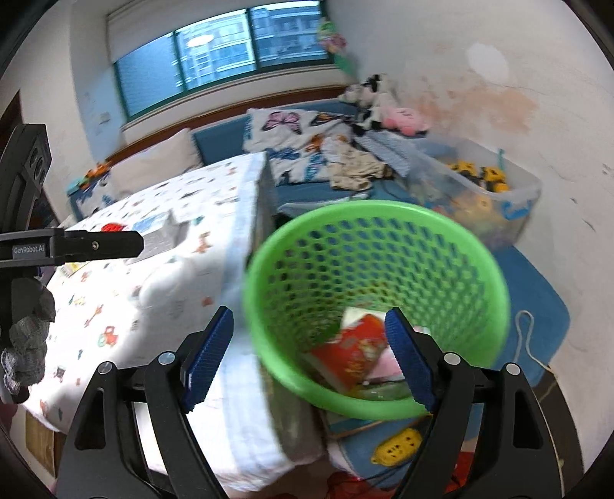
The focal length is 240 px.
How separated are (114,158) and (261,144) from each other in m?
1.271

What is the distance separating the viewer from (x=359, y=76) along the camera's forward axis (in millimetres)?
1371

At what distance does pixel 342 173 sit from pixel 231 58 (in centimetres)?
164.5

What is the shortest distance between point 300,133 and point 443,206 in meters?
0.845

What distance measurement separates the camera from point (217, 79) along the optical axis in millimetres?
1607

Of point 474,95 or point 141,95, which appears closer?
point 474,95

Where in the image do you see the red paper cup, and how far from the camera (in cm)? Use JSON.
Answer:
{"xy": [353, 354], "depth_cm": 28.1}

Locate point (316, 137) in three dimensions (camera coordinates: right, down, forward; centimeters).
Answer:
(3.8, -57.9, 115.4)

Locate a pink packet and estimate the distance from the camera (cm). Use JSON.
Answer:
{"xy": [388, 364], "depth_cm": 27.5}

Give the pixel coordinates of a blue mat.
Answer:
(537, 284)

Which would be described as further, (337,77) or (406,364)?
(337,77)

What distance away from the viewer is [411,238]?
1.026 ft

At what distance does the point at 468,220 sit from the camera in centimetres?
53.1

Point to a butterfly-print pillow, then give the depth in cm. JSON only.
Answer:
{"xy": [291, 130], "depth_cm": 114.5}

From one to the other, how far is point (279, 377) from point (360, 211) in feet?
0.781

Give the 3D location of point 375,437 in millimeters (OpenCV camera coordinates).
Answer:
(124, 353, 322)

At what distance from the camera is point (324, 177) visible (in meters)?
1.091

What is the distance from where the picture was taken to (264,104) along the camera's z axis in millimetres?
1386

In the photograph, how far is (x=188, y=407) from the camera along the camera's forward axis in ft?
0.190

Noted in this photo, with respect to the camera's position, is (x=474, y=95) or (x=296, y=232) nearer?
(x=296, y=232)

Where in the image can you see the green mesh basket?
(495, 291)

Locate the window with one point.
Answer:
(215, 57)

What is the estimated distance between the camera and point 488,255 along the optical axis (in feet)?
0.687
